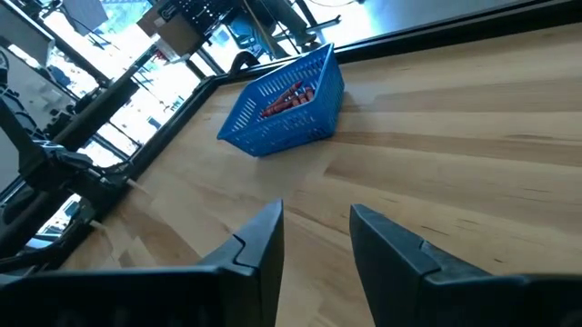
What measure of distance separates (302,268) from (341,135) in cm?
14.8

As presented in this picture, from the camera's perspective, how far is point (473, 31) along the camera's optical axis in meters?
0.29

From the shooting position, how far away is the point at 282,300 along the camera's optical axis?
232mm

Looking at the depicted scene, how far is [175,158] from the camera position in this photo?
598mm

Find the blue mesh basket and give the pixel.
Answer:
[300,127]

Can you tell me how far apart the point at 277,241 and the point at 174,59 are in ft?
8.57

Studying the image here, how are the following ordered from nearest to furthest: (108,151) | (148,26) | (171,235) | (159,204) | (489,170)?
(489,170)
(171,235)
(159,204)
(148,26)
(108,151)

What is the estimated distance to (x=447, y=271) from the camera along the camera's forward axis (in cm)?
6.1

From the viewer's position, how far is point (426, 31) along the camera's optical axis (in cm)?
32.5

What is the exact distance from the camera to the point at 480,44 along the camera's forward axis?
0.926ft

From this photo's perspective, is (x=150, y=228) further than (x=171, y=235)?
Yes

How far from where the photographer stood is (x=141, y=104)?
305.0cm

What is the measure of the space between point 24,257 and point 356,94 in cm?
67.4

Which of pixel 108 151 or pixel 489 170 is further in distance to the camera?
pixel 108 151

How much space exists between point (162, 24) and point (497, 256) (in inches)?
97.47

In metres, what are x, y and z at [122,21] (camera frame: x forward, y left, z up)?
(2.844, 1.694, 1.391)

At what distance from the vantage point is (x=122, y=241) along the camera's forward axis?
0.49 meters

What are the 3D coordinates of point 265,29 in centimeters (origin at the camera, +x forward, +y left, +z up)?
(286.6, 29.4, 131.2)
